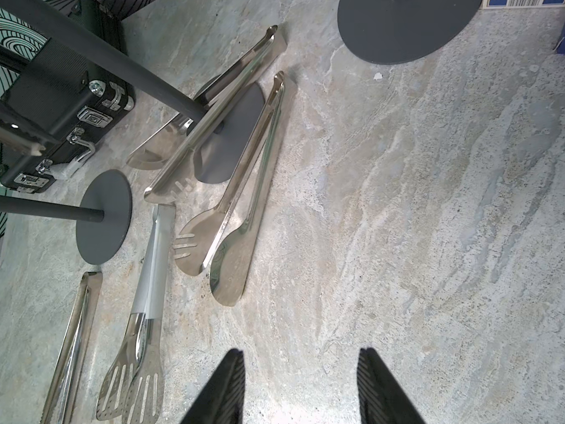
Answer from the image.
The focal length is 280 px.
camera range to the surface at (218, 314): 32.2 cm
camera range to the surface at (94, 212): 44.5 cm
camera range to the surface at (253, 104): 35.0 cm
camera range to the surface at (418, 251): 23.4 cm
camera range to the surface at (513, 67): 22.2 cm
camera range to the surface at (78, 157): 51.2 cm
